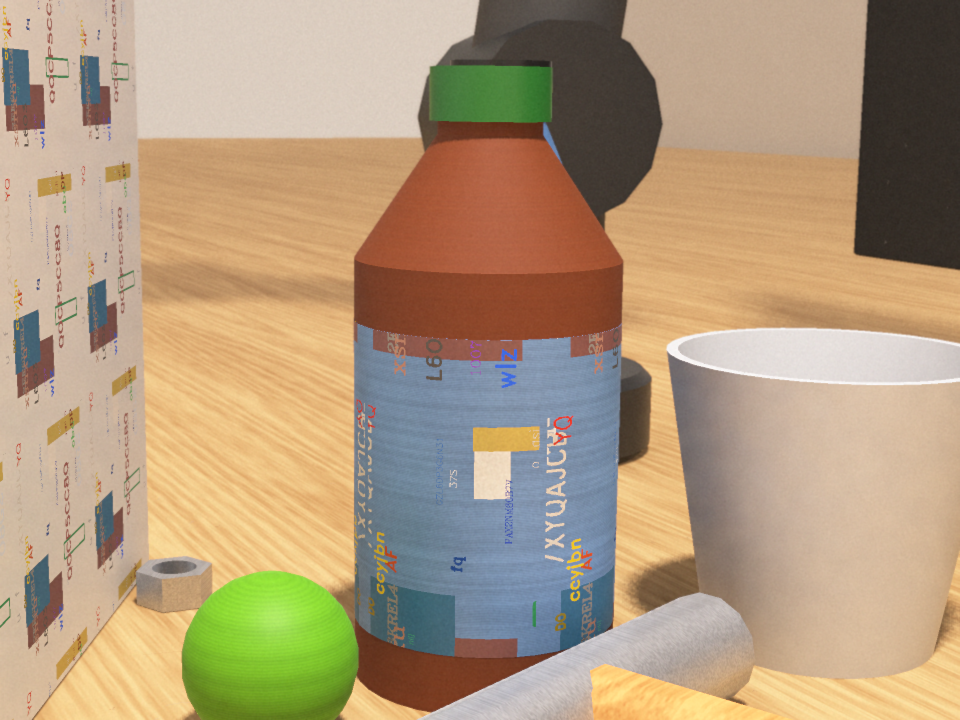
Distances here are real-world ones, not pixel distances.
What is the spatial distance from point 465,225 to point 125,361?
13.7 cm

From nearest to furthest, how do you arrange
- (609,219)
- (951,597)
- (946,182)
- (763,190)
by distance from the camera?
(951,597), (946,182), (609,219), (763,190)

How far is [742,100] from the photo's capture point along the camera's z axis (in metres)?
4.17

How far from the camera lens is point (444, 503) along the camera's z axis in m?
0.35

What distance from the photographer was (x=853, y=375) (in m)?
0.44

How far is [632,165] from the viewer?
0.58 m

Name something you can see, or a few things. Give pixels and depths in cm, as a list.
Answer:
- nut [174, 584]: 42.8 cm
- ball [270, 651]: 32.1 cm

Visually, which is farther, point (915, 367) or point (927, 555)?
point (915, 367)

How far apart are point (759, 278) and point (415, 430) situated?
0.93 metres

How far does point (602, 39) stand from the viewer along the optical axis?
0.57m

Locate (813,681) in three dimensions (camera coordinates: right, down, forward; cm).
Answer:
(8.5, 8.2, 38.4)

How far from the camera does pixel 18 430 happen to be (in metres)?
0.34

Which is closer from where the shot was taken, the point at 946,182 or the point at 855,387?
the point at 855,387

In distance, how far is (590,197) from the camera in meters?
0.58

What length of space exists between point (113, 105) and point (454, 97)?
11.5 cm

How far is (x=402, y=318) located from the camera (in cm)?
34.9

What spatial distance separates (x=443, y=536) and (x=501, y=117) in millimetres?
99

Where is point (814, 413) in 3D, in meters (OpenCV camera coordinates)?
(0.081, 0.013, 0.364)
